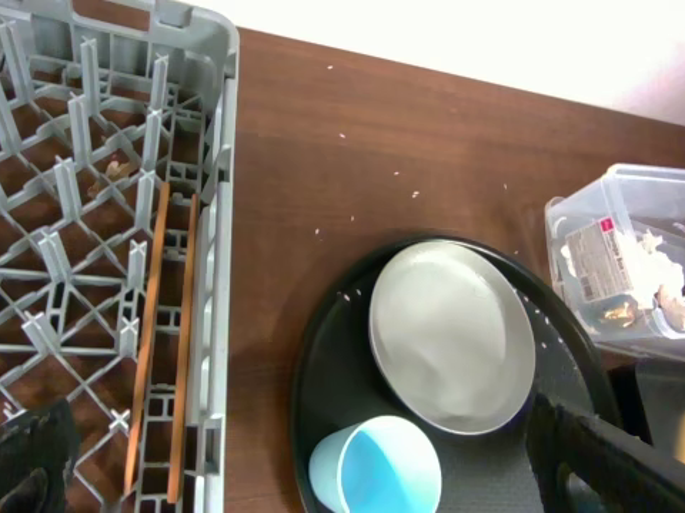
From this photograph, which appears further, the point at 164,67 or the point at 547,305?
the point at 547,305

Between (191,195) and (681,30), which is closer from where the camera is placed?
(191,195)

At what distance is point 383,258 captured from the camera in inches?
18.12

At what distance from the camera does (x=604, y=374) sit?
0.517m

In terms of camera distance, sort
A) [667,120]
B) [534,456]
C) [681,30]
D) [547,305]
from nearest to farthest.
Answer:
[534,456], [547,305], [681,30], [667,120]

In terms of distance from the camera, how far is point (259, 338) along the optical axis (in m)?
0.396

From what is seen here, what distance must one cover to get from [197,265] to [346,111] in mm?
281

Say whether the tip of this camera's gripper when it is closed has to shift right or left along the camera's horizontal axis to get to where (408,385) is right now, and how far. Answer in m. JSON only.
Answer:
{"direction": "right", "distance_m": 0.068}

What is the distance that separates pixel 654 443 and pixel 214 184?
496mm

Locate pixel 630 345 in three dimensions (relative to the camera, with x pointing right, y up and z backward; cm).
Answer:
(32.7, -10.2, -55.3)

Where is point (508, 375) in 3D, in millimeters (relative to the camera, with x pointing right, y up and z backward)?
(167, -120, -481)

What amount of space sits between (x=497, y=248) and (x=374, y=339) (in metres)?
0.224

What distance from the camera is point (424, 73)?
0.627m

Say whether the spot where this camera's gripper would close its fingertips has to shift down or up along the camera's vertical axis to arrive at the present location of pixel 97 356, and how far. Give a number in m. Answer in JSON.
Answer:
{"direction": "down", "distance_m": 0.040}

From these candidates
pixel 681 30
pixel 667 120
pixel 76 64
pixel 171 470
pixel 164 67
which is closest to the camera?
pixel 171 470

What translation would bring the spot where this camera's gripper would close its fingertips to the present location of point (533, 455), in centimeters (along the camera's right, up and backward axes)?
(4.7, -0.7, -0.3)

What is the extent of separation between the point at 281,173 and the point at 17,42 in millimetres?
244

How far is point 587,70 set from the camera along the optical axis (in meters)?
0.689

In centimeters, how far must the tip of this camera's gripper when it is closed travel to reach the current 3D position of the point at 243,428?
29.5

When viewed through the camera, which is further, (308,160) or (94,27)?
(308,160)

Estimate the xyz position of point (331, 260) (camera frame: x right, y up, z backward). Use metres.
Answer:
(-0.011, -0.003, -0.457)

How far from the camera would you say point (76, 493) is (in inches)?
11.46

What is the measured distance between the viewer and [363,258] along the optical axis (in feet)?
1.479

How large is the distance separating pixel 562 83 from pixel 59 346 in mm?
730

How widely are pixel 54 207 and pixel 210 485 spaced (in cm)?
25.3

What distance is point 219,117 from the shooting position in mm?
361

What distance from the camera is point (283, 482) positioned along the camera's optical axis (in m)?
0.359
